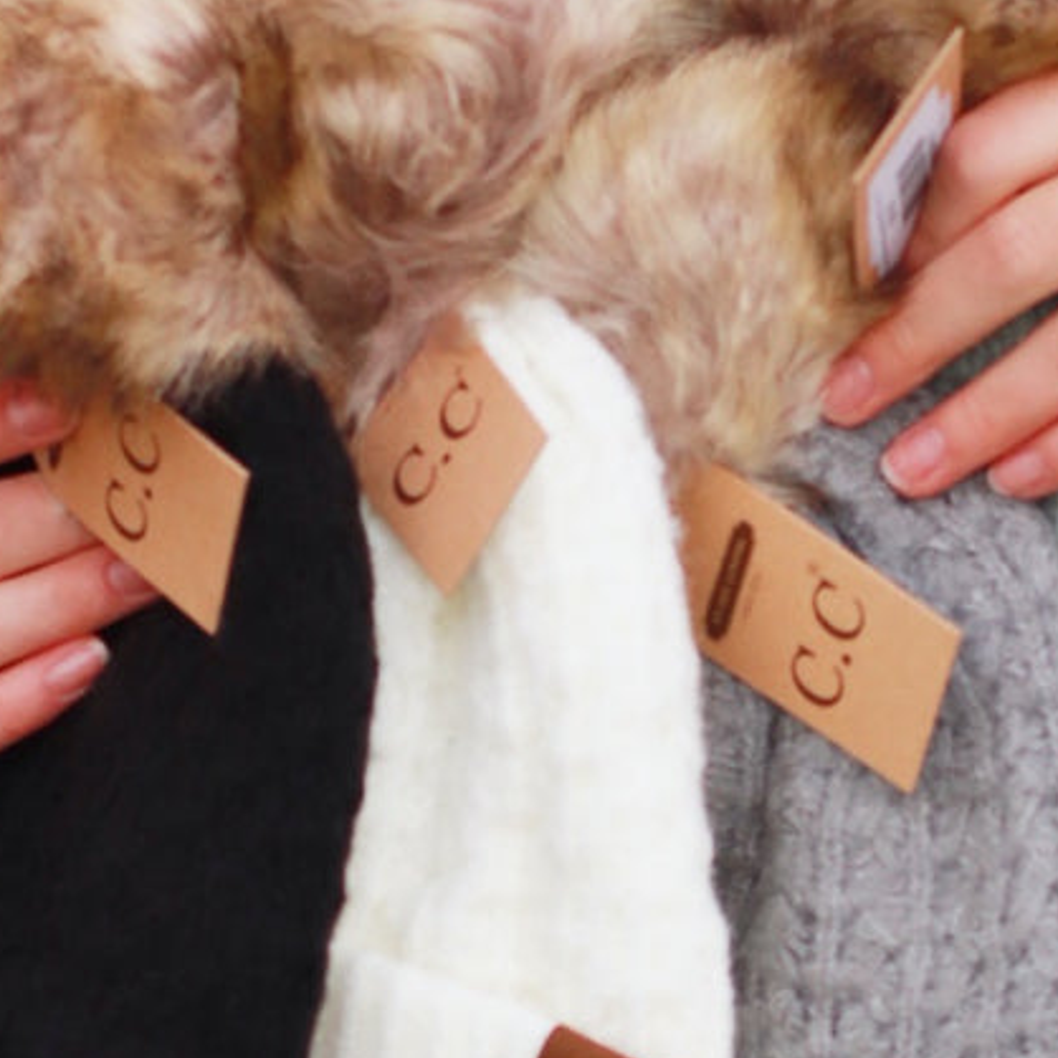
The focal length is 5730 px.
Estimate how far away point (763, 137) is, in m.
1.207
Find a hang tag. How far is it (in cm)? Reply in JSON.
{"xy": [816, 623], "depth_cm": 118.4}
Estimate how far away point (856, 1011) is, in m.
1.185
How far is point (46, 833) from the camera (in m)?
1.173
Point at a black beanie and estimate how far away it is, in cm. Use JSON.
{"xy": [77, 1026], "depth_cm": 115.2}
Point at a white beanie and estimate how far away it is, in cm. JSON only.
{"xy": [545, 945], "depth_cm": 117.9}
